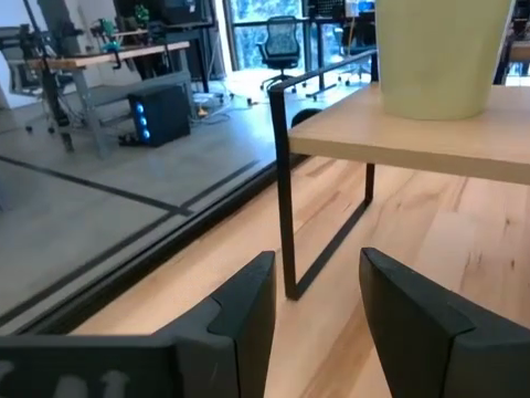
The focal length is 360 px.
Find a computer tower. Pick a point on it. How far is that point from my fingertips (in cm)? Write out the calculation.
Where the fingertips would meet: pixel (316, 265), depth: about 11.0 cm
Computer tower: pixel (160, 106), depth: about 319.3 cm
Forward = object depth - fingertip depth = 319.3 - 11.0 = 308.3 cm
Right of the fingertips: about -110.4 cm
Down from the fingertips: about -87.6 cm
Straight-line distance = sqrt(forward^2 + right^2 + down^2) = sqrt(308.3^2 + (-110.4)^2 + (-87.6)^2) = 339.0 cm
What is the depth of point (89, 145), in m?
3.501
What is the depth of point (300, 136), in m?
0.246
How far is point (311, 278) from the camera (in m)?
0.340
